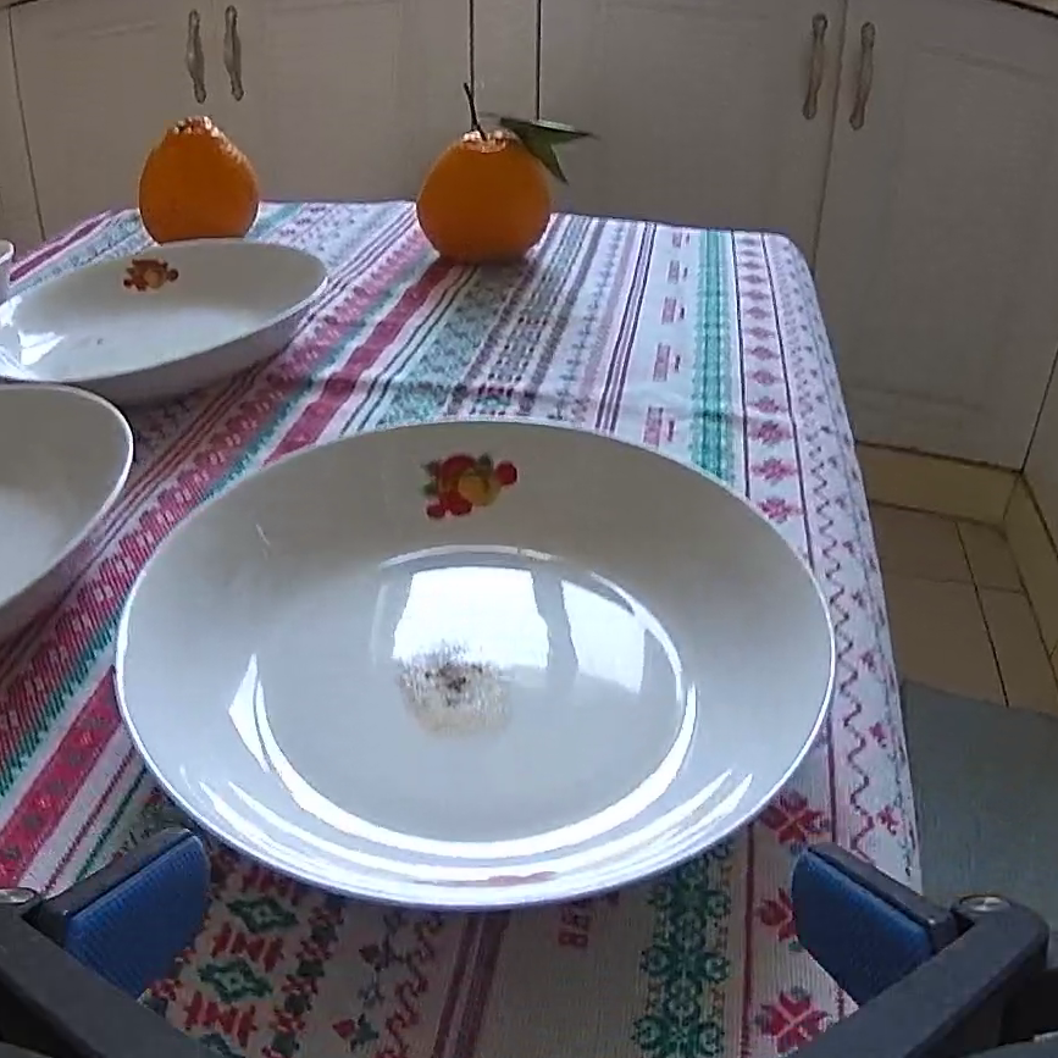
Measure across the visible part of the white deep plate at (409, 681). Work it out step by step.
Real size ≈ 17.3 cm
Edges: (116, 664), (832, 664)
Size in the image = 832 - 116 = 716 px
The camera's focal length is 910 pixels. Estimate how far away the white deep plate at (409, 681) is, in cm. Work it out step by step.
Depth = focal length × real size / size in the image = 910 × 17.3 / 716 = 22.0 cm
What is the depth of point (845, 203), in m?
1.017
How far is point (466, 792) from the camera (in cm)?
21.5
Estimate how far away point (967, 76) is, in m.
0.856
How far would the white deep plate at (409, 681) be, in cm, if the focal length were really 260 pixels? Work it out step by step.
Depth = focal length × real size / size in the image = 260 × 17.3 / 716 = 6.3 cm
